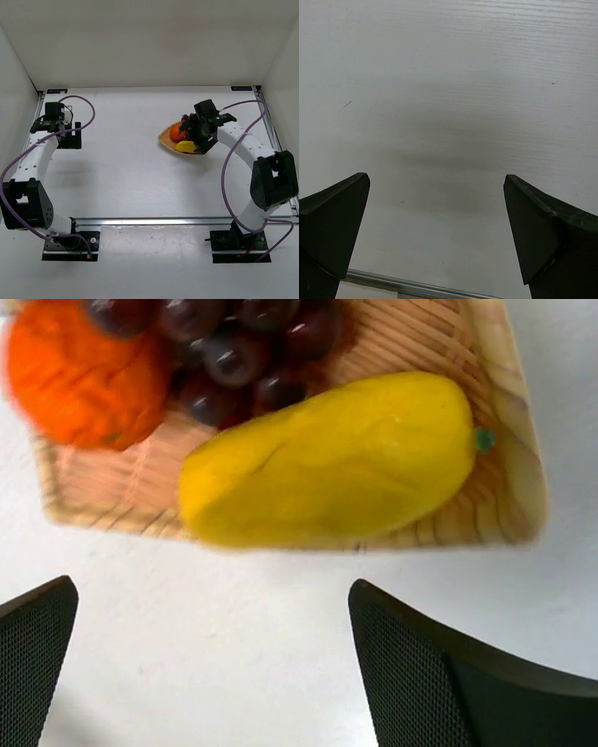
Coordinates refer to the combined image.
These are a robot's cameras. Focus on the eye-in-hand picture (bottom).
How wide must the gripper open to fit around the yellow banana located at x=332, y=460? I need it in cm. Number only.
5.2
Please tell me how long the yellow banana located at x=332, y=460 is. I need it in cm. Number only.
10.9
